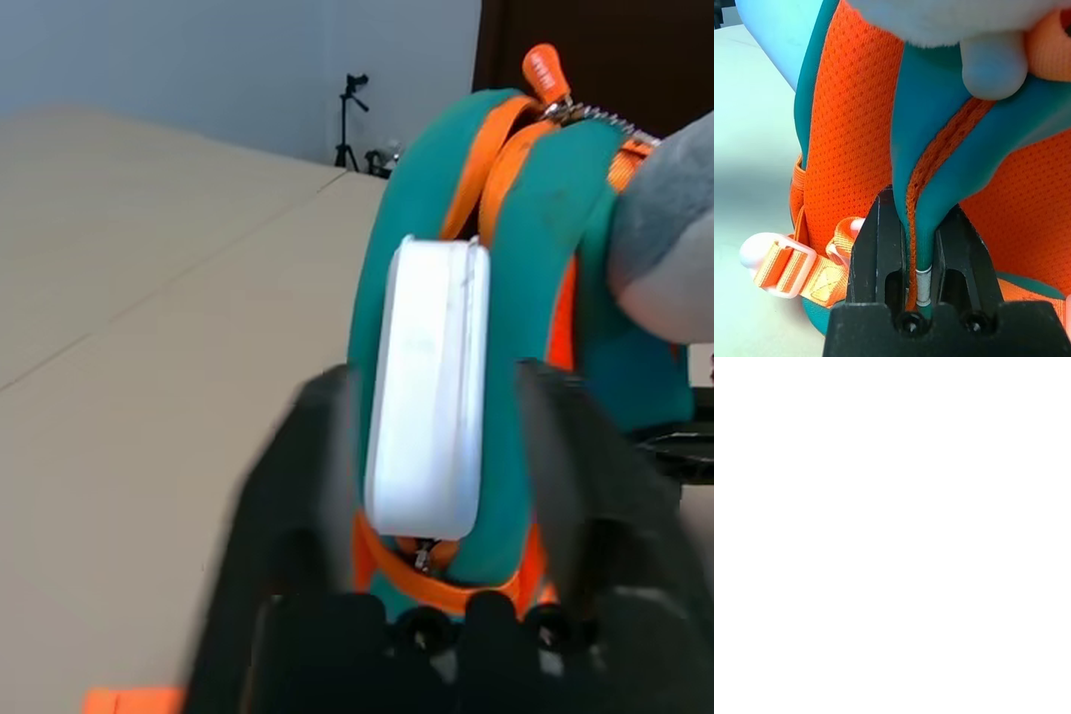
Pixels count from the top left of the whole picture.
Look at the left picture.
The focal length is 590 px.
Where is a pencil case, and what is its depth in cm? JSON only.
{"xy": [429, 388], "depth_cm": 14.8}
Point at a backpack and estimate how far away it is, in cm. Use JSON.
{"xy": [573, 296], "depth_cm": 19.8}
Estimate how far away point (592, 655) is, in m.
0.061
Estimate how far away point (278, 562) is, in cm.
7.3
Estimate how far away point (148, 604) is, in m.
0.306
